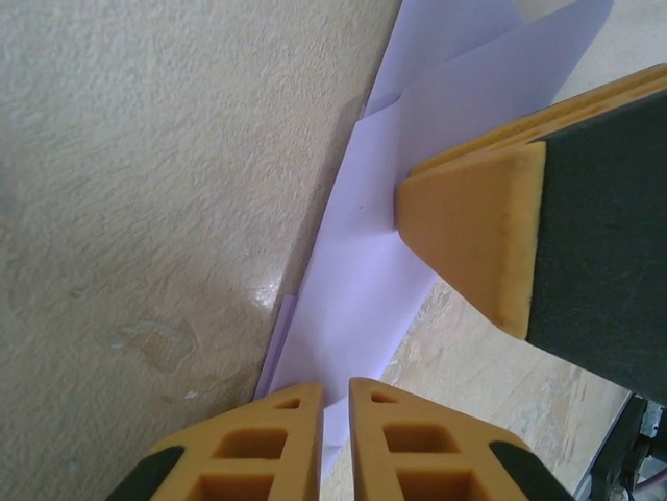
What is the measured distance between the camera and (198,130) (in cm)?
6.9

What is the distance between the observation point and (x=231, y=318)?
0.261ft

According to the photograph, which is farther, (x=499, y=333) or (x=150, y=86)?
(x=499, y=333)

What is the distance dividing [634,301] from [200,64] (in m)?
0.079

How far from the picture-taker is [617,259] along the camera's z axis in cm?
6.2

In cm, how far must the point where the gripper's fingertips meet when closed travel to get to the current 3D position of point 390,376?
2.8

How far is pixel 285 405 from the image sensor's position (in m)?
0.080

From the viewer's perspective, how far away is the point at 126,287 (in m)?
0.066

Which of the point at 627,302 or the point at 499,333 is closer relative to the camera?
the point at 627,302

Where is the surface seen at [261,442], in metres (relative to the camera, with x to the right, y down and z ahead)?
(-0.012, 0.035, 0.072)

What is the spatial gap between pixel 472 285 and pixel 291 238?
0.038 m

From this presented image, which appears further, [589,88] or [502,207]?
[589,88]

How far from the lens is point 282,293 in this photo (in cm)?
8.6

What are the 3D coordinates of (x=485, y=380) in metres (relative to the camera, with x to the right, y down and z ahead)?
(0.060, 0.051, 0.155)

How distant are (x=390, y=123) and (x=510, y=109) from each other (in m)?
0.052

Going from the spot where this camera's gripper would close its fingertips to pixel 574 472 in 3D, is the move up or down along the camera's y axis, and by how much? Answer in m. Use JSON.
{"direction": "down", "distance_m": 0.114}

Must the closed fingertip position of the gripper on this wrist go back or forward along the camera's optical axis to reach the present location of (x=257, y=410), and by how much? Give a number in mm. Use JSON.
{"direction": "back", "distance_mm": 18}

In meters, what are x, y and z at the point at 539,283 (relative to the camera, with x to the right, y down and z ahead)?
(0.036, 0.006, 0.070)

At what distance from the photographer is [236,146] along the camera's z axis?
73mm

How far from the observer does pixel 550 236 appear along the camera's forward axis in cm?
6.7

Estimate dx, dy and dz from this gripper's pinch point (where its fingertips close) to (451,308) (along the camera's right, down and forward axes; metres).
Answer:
(0.038, -0.015, 0.036)

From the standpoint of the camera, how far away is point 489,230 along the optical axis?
0.241ft

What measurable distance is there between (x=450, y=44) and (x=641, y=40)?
0.512ft

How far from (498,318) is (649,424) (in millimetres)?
368
